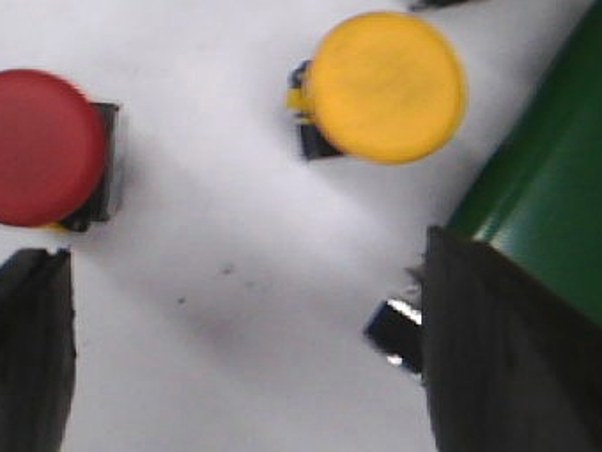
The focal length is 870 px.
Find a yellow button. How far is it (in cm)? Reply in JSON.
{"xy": [383, 85], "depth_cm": 21.1}
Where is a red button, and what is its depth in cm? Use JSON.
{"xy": [22, 135], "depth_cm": 20.5}
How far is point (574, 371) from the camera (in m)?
0.079
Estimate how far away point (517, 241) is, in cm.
20.8
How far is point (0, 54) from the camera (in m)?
0.284
